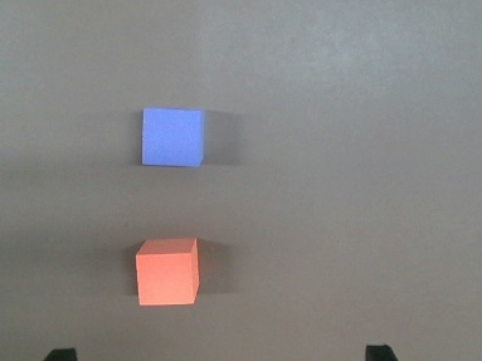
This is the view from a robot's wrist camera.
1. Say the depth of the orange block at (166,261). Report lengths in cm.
~53.7 centimetres
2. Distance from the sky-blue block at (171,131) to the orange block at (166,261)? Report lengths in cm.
~14.3 centimetres
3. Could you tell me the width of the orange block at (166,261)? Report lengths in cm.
~6.6 centimetres
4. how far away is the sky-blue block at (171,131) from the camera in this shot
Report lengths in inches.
~20.2 inches
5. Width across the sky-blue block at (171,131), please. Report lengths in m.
~0.064 metres
